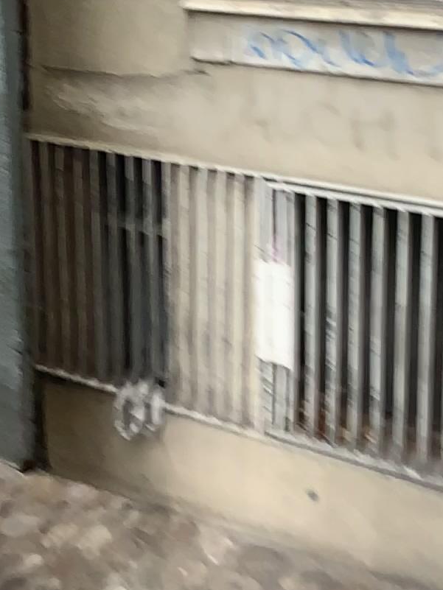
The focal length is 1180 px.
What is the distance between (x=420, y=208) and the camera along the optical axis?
7.67ft

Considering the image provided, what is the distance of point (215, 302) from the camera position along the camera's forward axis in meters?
2.67

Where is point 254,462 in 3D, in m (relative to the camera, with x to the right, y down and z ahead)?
(0.07, 0.37, 2.73)

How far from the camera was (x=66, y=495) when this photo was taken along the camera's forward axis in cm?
303

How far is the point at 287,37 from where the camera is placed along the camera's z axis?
2.34 meters

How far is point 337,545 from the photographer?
2.64 meters

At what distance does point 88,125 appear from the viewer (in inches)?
107

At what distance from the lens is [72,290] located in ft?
9.55

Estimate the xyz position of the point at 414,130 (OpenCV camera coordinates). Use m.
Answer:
(0.37, -0.32, 2.26)

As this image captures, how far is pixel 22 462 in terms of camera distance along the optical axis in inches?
125

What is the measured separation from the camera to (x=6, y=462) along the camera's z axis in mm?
3206
